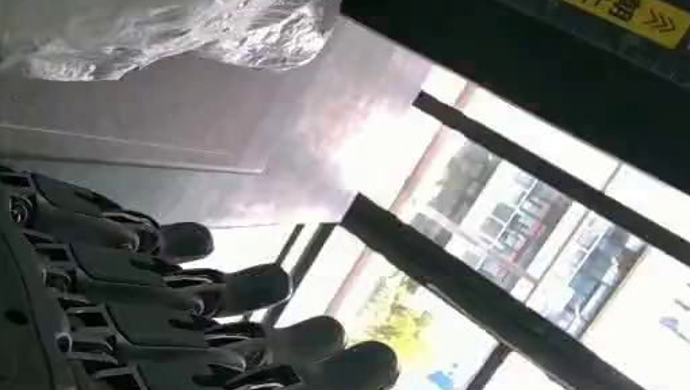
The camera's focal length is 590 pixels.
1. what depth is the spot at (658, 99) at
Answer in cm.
40 centimeters
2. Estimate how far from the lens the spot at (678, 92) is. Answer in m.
0.40 meters
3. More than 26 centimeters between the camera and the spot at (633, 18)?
yes
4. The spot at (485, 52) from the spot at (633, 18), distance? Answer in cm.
9 centimeters
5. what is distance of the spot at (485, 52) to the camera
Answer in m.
0.44 meters
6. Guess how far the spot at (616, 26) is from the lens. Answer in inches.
16 inches
